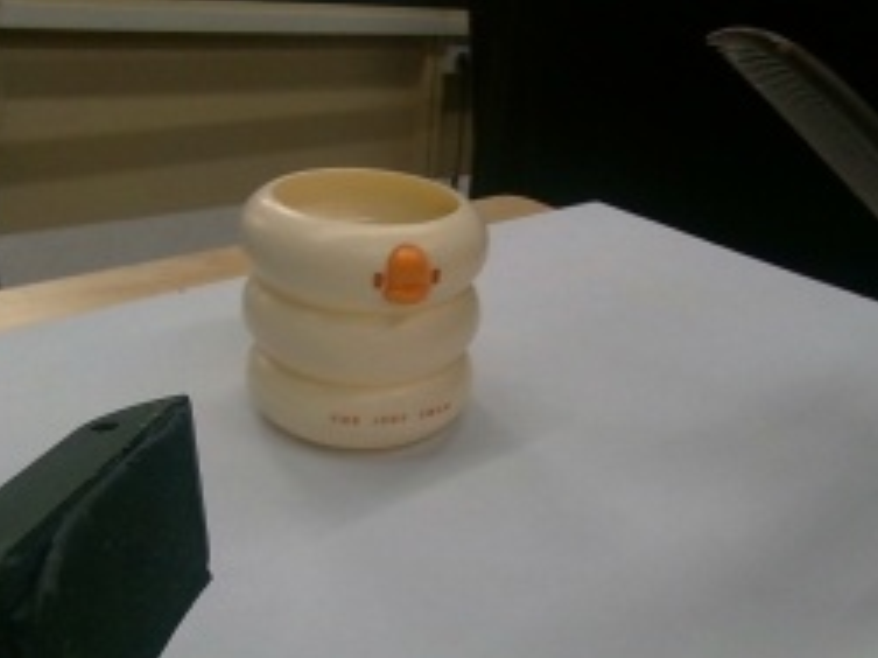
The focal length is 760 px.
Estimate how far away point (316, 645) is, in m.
0.239
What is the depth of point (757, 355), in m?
0.449
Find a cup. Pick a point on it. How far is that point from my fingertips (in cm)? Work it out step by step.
Where the fingertips would meet: at (541, 459), depth ≈ 11.2 cm
Cup: at (362, 236), depth ≈ 27.6 cm
Ahead = object depth - fingertip depth = 27.6 - 11.2 = 16.4 cm
Right of the fingertips ≈ -4.9 cm
Down from the fingertips ≈ -7.2 cm
Straight-line distance = √(ahead² + right² + down²) = √(16.4² + (-4.9)² + (-7.2)²) = 18.6 cm
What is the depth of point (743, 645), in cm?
25.5
